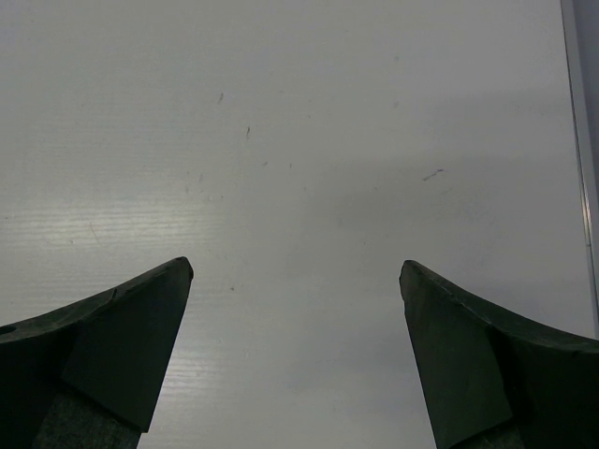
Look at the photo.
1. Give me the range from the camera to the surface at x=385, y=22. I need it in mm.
Its depth is about 302 mm.
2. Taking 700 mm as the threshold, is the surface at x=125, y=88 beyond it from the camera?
no
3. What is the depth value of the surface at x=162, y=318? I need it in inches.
That's 4.9 in.
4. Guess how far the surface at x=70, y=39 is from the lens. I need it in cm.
Maybe 29.4 cm.
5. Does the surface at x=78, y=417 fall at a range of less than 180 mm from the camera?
yes
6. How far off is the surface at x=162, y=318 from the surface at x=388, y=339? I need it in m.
Straight line: 0.195 m.
